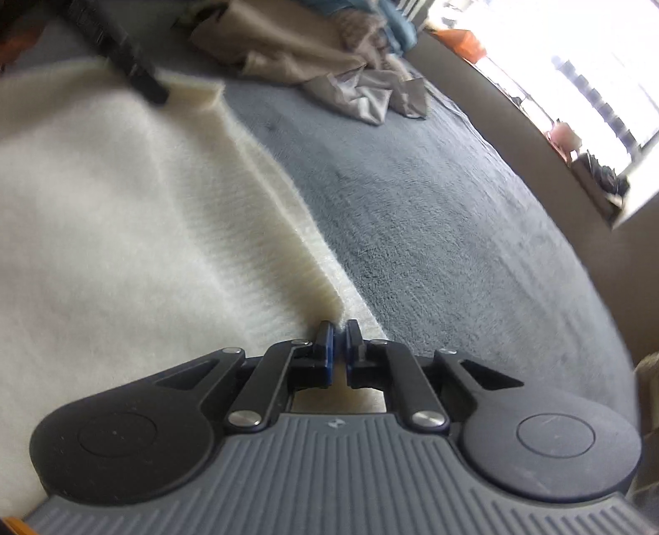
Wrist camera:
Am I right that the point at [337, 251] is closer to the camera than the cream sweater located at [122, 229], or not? no
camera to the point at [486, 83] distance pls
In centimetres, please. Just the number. 121.9
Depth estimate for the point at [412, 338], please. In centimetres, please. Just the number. 21.4
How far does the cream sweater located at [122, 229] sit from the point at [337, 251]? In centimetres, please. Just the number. 14.6
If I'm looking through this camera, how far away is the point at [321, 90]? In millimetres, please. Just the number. 346
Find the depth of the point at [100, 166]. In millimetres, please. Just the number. 133
